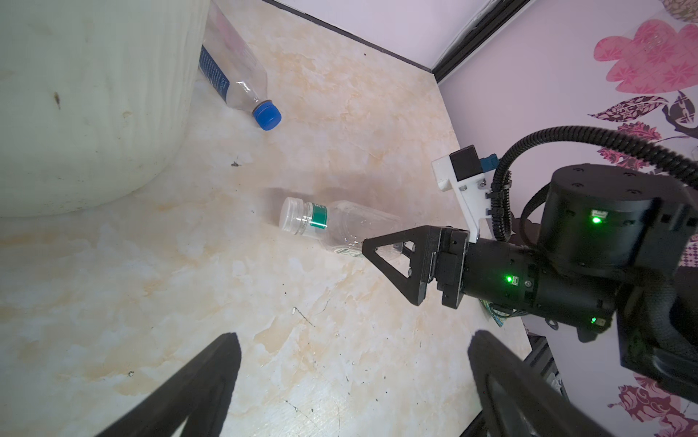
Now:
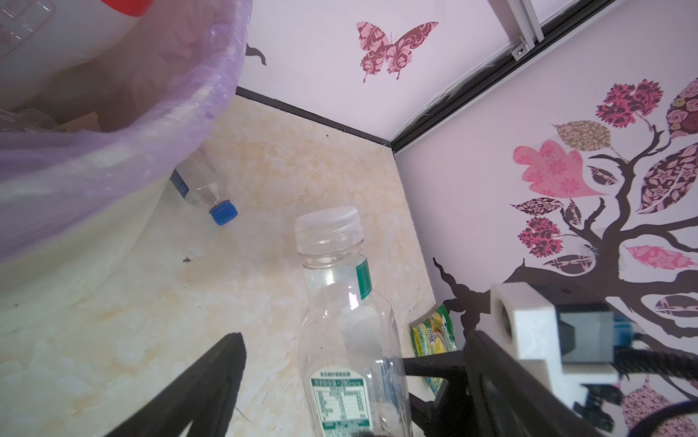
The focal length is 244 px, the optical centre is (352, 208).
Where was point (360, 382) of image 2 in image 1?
moved
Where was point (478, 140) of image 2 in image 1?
[545, 43]
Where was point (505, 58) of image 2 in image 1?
out of view
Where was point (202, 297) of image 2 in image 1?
[254, 202]
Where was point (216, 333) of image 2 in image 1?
[271, 238]
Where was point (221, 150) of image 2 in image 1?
[257, 58]
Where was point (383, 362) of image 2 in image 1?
moved
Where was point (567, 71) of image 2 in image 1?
out of view
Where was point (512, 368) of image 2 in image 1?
on the gripper
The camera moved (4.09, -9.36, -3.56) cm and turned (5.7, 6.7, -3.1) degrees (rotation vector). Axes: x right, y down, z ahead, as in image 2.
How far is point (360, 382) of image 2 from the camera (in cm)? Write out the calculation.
Match in image 1: it moved, so can't triangulate
Depth by eye ≈ 12.7 cm
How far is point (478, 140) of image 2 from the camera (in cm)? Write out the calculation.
Match in image 1: (545, 43)
Lens distortion: small, but non-square pixels can throw off triangulation
Depth by eye ≈ 66.8 cm
